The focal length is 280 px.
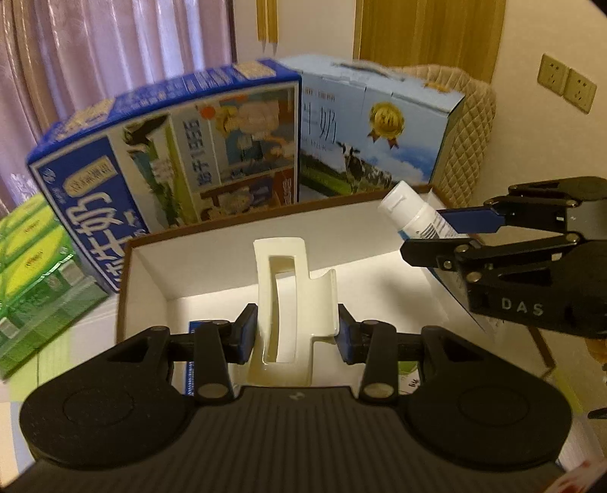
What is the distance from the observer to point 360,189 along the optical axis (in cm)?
40.0

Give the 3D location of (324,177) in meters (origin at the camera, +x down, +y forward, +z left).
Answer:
(-0.100, 0.435, -0.044)

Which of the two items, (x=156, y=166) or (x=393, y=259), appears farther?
(x=393, y=259)

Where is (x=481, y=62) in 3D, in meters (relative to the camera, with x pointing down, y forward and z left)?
(-0.467, 0.506, -0.479)

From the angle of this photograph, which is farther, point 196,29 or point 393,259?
point 196,29

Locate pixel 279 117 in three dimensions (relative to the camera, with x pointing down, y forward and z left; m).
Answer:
(-0.122, 0.260, 0.017)

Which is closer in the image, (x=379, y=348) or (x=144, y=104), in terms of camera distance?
(x=379, y=348)

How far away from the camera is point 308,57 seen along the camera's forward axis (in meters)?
0.39

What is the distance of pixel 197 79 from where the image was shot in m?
0.23

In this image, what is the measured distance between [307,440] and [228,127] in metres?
0.26

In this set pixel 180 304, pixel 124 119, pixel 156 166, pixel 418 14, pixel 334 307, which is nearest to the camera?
pixel 334 307

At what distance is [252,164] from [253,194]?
0.04 meters

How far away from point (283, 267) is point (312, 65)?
329 millimetres

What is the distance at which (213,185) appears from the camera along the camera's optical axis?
0.29 metres

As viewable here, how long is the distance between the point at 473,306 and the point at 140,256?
0.28m

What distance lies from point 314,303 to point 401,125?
25.3 cm

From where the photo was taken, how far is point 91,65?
729mm

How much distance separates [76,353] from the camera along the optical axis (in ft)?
0.86

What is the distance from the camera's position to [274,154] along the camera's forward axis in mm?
291

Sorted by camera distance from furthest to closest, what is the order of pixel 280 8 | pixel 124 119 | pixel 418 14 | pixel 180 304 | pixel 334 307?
1. pixel 280 8
2. pixel 418 14
3. pixel 180 304
4. pixel 124 119
5. pixel 334 307

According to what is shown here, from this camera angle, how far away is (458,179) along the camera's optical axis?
653mm

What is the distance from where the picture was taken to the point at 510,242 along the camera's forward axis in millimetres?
706

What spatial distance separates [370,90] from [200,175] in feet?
0.71
